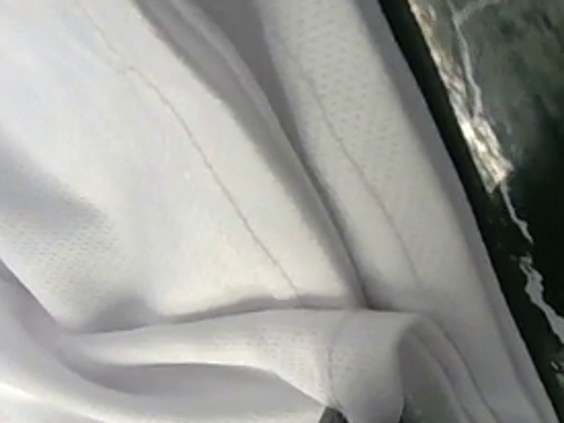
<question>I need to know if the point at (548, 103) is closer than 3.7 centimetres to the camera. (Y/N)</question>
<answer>N.</answer>
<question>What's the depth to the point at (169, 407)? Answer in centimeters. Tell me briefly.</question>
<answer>The distance from the camera to the point at (169, 407) is 16.2 centimetres.</answer>
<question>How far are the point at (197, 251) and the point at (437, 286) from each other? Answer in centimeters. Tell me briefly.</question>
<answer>The estimated distance from the point at (437, 286) to the point at (197, 251) is 4.2 centimetres.</answer>
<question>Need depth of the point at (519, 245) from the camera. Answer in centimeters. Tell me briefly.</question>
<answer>Relative to the camera, the point at (519, 245) sits at a depth of 10.0 centimetres.</answer>
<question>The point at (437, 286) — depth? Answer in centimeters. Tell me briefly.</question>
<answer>The point at (437, 286) lies at roughly 10.6 centimetres from the camera.</answer>
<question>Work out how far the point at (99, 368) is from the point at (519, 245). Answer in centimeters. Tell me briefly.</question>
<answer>The distance from the point at (99, 368) to the point at (519, 245) is 10.5 centimetres.</answer>
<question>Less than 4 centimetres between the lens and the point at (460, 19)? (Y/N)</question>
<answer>N.</answer>
